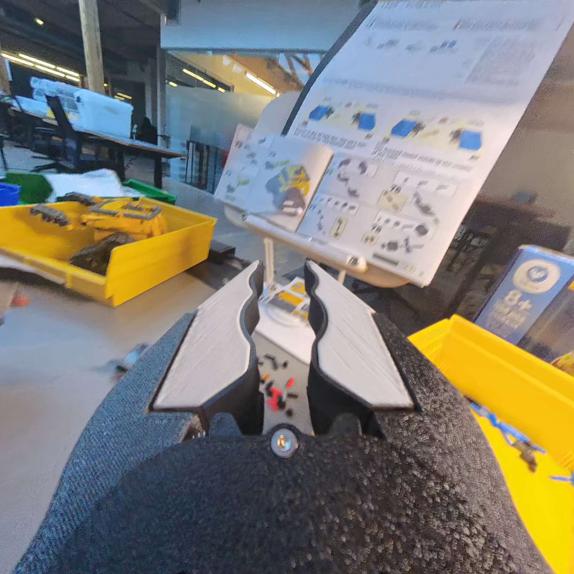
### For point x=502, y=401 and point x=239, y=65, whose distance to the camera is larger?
Point x=239, y=65

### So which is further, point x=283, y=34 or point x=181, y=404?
Point x=283, y=34

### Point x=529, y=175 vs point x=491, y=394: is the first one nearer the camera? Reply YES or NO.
NO

